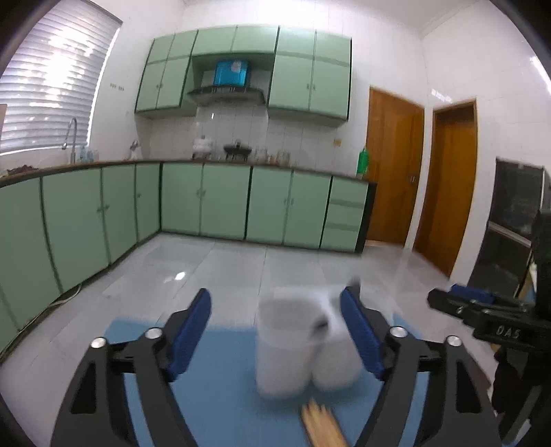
Q: Compute the depth of the blue mat at <224, 395> in camera coordinates. Use m.
A: 0.20 m
Q: Estimate the distance between the camera and the spot at <354, 71>. Use m.
A: 1.89 m
Q: In terms of distance from the camera, does the spot at <387, 311> exceed the spot at <208, 141>? Reply YES or NO.
A: NO
Q: Is the distance from the camera to the spot at <385, 232> smaller than the distance from the camera to the spot at <450, 219>? Reply YES or NO.
A: NO
Q: Checking: how far is the spot at <346, 163> from my camera right now? Use m.
A: 2.27 m
Q: If I'm looking through this camera, how far away is the spot at <424, 97>? Use m.
A: 1.90 m
